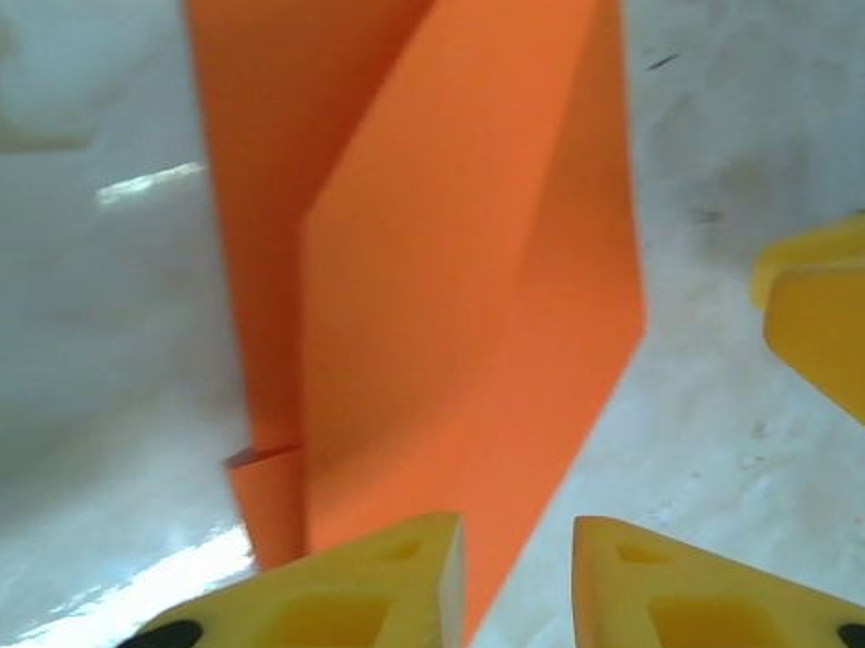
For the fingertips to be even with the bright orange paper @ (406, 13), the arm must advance 7.2cm.
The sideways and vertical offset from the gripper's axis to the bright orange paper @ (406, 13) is 2.1cm left and 5.9cm up.
